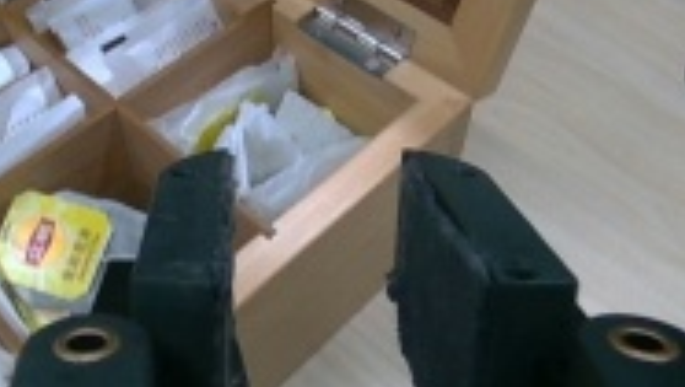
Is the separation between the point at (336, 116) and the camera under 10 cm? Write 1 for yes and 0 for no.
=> 0
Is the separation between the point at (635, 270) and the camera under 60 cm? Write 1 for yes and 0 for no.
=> 1
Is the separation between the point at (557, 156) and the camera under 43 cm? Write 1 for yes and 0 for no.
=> 1
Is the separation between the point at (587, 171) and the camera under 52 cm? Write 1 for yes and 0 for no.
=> 1
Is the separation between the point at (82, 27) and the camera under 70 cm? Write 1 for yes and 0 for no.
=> 1
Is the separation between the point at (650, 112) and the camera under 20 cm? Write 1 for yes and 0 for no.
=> 0
